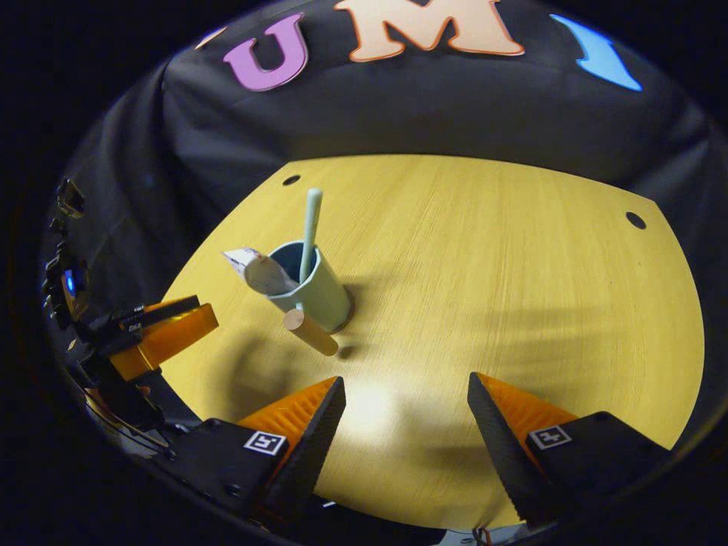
(1) Quick one: depth of the spot at column 582, row 394? Round it.
Solution: 15 centimetres, roughly.
(2) How much is the distance from the spot at column 514, row 377 to the spot at column 293, row 192? Round it.
Solution: It's about 58 centimetres.
(3) Estimate the camera's range to the spot at column 234, row 428. Round it.
Solution: Its depth is about 7 centimetres.
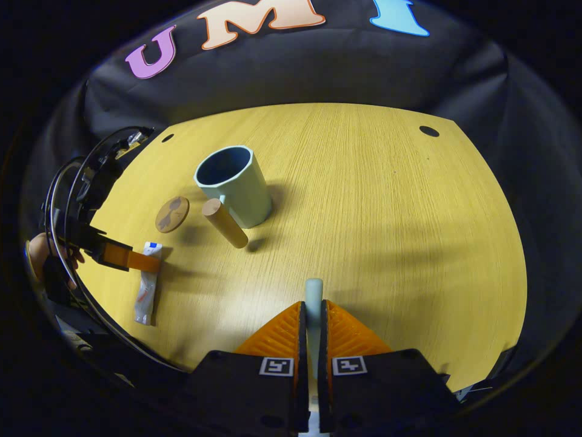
(4) Quick one: depth of the spot at column 328, row 133? Round it.
Solution: 39 centimetres, roughly.
(5) How much is the distance from the spot at column 288, row 114 to the spot at column 320, row 106? Round it.
Solution: It's about 10 centimetres.
(6) Estimate the camera's range to the spot at column 378, row 177. Round it.
Solution: Its depth is about 29 centimetres.
